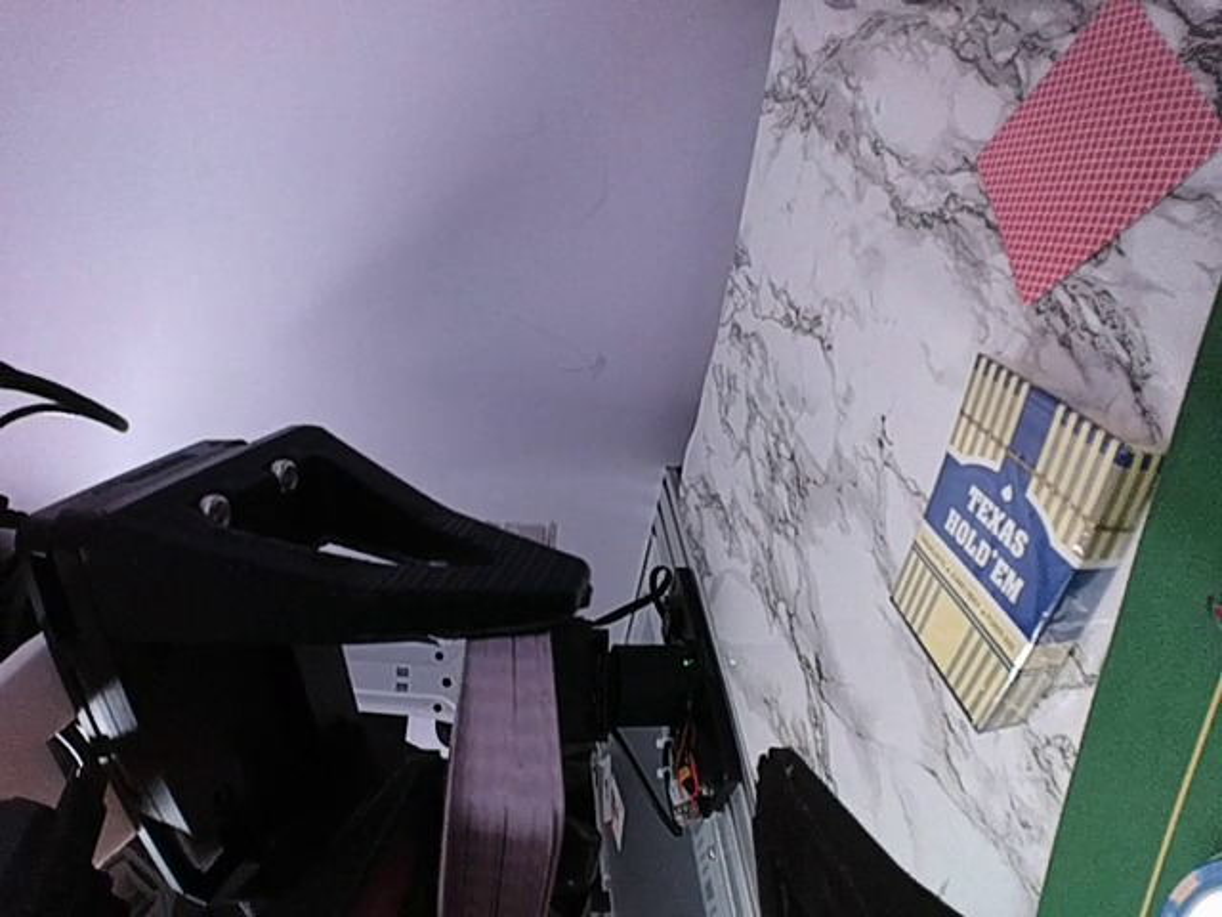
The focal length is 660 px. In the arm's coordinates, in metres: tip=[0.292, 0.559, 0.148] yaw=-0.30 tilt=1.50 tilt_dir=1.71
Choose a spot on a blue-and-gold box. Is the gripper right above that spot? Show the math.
Blue-and-gold box: at (1037, 501)
Where the gripper would land: (1141, 721)
Gap right in the image ≈ 0.005 m, ignoring height (the point only appears left of the landing spot because of the viewpoint)
Gap up in the image ≈ 0.060 m
Image right, in the arm's axes = (cos(yaw), sin(yaw)) = (cos(-0.30), sin(-0.30)) = (0.955, -0.296)
Image up, in the arm's axes = (-sin(yaw), cos(yaw)) = (0.296, 0.955)
Move = gap right × image right + gap up × image up = 0.005 × (0.955, -0.296) + 0.060 × (0.296, 0.955) = (0.023, 0.056) m
New position = tip + move = (0.292, 0.559) + (0.023, 0.056) = (0.315, 0.615) m
Length of the move = √(0.023² + 0.056²) = 0.061 m
Lined up (within 0.02 m)? 0.061 ≥ 0.02, so no
